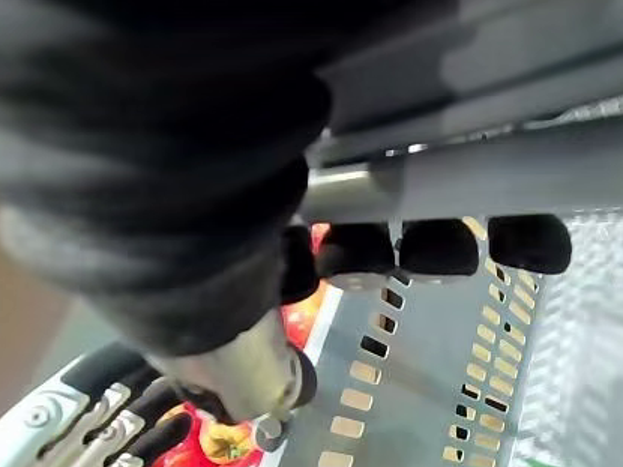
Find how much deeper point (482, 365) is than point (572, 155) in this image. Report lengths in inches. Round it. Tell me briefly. 8 inches behind.
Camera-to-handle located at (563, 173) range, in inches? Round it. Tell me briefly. About 3 inches.
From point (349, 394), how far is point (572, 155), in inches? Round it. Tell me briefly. Straight line: 6 inches.
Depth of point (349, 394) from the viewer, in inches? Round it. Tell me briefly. 8 inches from the camera.
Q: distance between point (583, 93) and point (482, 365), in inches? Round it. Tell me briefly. Close to 9 inches.
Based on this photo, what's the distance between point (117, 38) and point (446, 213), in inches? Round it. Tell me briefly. Somewhere around 2 inches.
